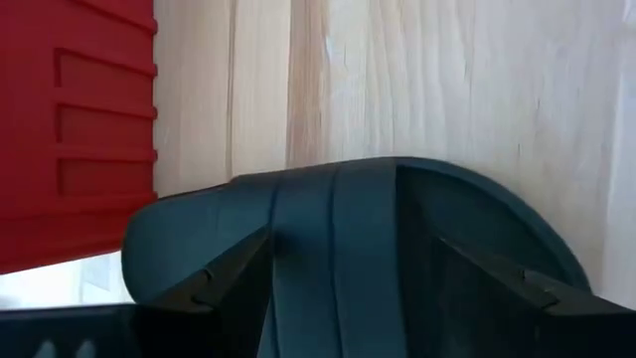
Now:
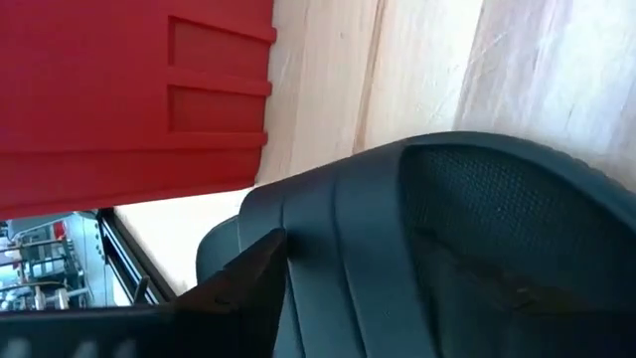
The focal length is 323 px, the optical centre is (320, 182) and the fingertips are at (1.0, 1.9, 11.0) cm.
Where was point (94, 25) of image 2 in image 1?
out of view
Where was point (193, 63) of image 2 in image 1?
[79, 138]
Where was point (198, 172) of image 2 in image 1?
[86, 233]
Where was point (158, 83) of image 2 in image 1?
[48, 158]
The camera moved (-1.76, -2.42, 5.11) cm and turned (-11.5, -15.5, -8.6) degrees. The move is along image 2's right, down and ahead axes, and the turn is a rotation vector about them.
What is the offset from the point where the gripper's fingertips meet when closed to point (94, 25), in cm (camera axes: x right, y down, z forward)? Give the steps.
Match in image 1: out of view, so can't triangulate
Depth ≈ 13.2 cm
Right of the camera ≈ -9.4 cm
Down from the camera ≈ -6.5 cm
From the fingertips = (right, down, depth) - fingertips = (-9.4, -6.5, 13.2) - (1.0, 1.9, 11.0) = (-10.4, -8.4, 2.2) cm
Between the fingers? no
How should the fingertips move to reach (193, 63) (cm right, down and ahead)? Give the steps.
Match in image 1: (79, 138)
Lens distortion: small
Without the rotation = (79, 138) rotated by (11.5, 15.5, 8.6) degrees = (198, 54)
Disparity in y = 54 - 63 = -9 px, too small to triangulate
Depth ≈ 16.5 cm
Right of the camera = (x - centre x) × depth / focal length = (193 - 320) × 16.5 / 323 = -6.5 cm
Down from the camera = (y - centre y) × depth / focal length = (63 - 182) × 16.5 / 323 = -6.1 cm
From the fingertips = (right, down, depth) - fingertips = (-6.5, -6.1, 16.5) - (1.0, 1.9, 11.0) = (-7.5, -8.0, 5.5) cm
Between the fingers? no
